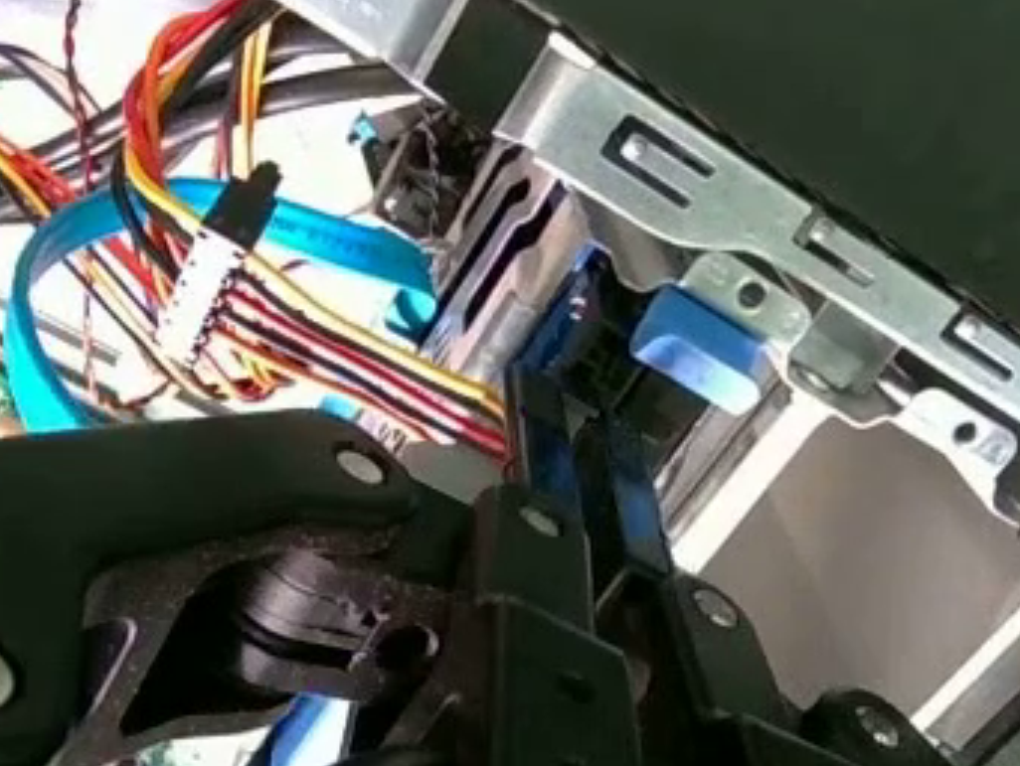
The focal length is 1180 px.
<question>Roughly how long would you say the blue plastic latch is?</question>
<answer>About 1.6cm.</answer>
